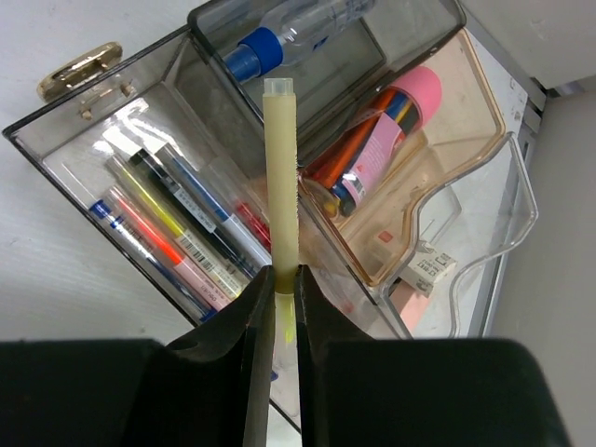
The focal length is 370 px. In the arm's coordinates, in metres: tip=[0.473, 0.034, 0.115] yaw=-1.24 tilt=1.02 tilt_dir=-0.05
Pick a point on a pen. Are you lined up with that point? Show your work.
Pen: at (172, 162)
Spot straight below the gripper: (287, 273)
Error right in the picture: about -0.029 m
Error up in the picture: about 0.058 m
Picture right, in the arm's axes = (cos(yaw), sin(yaw)) = (cos(-1.24), sin(-1.24)) = (0.325, -0.946)
Picture up, in the arm's axes = (-sin(yaw), cos(yaw)) = (0.946, 0.325)
Move = error right * picture right + error up * picture up = -0.029 * (0.325, -0.946) + 0.058 * (0.946, 0.325) = (0.045, 0.046) m
Target = tip + move = (0.473, 0.034) + (0.045, 0.046) = (0.518, 0.080) m
Length of the move = sqrt(0.045^2 + 0.046^2) = 0.064 m
Lined up (within 0.02 m)? 0.064 >= 0.02, so no
